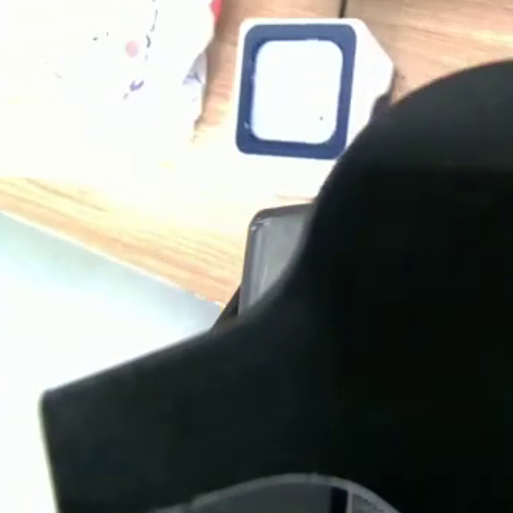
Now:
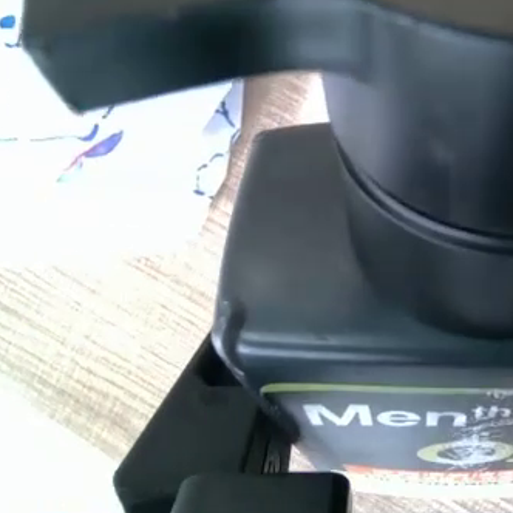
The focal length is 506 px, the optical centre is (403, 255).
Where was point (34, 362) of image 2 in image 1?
[113, 231]
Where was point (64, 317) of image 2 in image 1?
[126, 204]
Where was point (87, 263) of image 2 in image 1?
[137, 173]
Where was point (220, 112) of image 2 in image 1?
[192, 75]
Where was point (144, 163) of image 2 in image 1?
[158, 97]
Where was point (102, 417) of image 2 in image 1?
[149, 251]
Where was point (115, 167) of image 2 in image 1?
[146, 100]
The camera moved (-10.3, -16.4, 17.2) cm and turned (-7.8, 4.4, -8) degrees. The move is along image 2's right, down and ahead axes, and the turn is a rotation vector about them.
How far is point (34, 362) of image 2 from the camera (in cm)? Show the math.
In image 1: (113, 231)
Lens distortion: small
With the camera's turn undone = (113, 231) rotated by (7.8, -4.4, 8) degrees = (63, 112)
Disparity in y = 112 - 362 = -250 px
Pixels from centre = 112 - 255 = -143 px
Depth = (focal length * move down - pixels from centre * move ahead) / disparity = (506 * (-16.4) - (-143) * 17.2) / (-250) = (-8298.4 - (-2459.6)) / (-250) = -5838.8 / (-250) = 23.4 cm
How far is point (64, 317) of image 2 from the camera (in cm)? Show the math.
In image 1: (126, 204)
Lens distortion: small
With the camera's turn undone = (126, 204) rotated by (7.8, -4.4, 8) degrees = (80, 85)
Disparity in y = 85 - 317 = -232 px
Pixels from centre = 85 - 255 = -170 px
Depth = (focal length * move down - pixels from centre * move ahead) / disparity = (506 * (-16.4) - (-170) * 17.2) / (-232) = (-8298.4 - (-2924)) / (-232) = -5374.4 / (-232) = 23.2 cm
